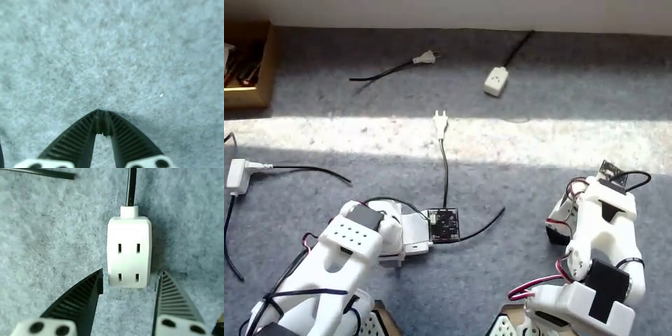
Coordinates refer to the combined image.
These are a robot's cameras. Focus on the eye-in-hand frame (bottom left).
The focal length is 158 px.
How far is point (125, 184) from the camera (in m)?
0.11
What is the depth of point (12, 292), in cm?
17.1
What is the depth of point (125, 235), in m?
0.10
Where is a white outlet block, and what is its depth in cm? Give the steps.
Location: (129, 252)
Opposite edges: (129, 206), (129, 286)
Size in pixels = 286 - 206 = 80 px
Real size ≈ 5.6 cm
Depth = focal length × real size / size in pixels = 158 × 5.6 / 80 = 11.1 cm
